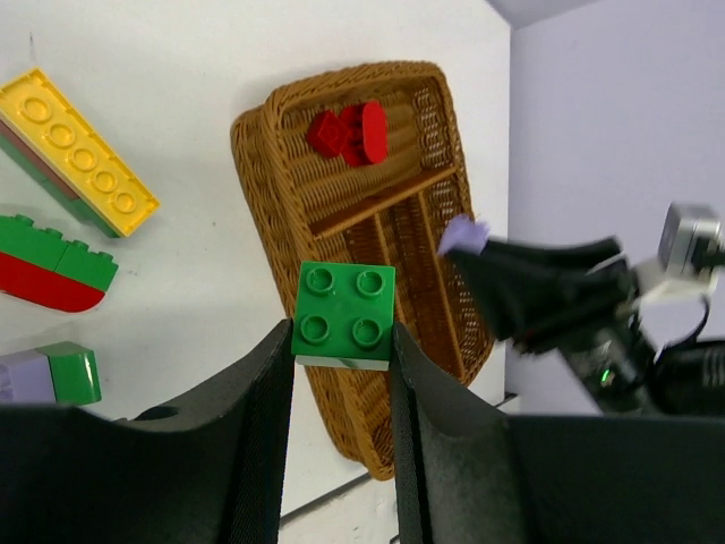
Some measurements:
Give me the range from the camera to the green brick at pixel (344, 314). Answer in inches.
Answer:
5.7
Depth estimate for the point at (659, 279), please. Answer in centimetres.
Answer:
29.1
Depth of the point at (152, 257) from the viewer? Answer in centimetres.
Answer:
33.2
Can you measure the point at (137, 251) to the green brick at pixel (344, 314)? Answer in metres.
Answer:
0.241
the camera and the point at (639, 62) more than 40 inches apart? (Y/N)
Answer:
N.
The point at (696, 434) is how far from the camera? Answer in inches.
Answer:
1.3
